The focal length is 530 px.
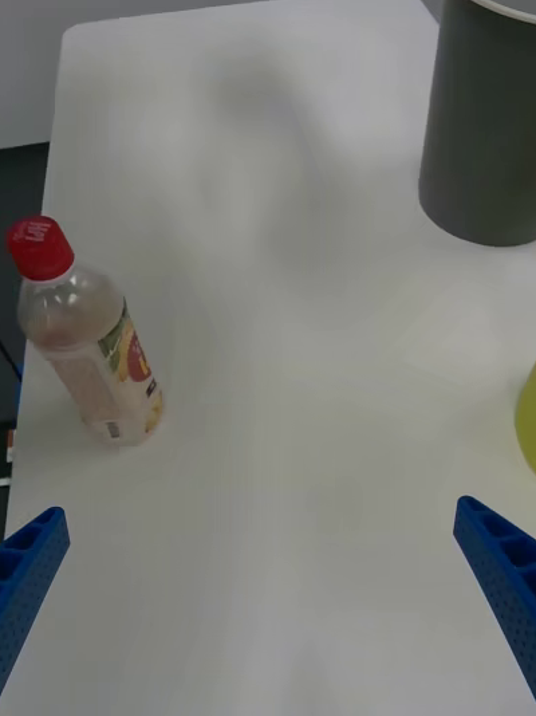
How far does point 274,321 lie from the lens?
1.702 ft

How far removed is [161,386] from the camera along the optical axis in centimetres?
47.5

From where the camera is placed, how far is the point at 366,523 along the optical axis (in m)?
0.404

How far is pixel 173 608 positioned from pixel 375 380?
252 mm

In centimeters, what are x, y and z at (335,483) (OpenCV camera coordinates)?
(5.4, 10.1, 42.3)

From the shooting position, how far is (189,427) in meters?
0.453

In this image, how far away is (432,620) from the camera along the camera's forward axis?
1.192 feet

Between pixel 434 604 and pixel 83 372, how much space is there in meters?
0.293

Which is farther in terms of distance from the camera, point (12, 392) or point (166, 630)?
point (12, 392)

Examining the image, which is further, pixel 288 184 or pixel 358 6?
pixel 358 6

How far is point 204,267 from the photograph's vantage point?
1.840 feet

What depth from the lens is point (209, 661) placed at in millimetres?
349

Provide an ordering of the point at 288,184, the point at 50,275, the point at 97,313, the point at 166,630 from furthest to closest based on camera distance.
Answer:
the point at 288,184 > the point at 166,630 > the point at 97,313 > the point at 50,275

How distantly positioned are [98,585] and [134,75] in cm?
72.3

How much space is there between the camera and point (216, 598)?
0.372 metres

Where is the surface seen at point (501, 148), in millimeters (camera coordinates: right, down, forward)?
(208, -187, 469)

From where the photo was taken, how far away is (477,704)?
334 mm

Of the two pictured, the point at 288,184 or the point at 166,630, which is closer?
the point at 166,630

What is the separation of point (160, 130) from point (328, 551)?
581 millimetres

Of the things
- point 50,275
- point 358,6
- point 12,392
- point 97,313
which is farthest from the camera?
point 12,392

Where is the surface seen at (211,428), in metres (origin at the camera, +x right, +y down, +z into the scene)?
(-0.049, 0.060, 0.452)

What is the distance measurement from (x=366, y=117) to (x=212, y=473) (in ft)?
1.755

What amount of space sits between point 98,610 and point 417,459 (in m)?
0.269
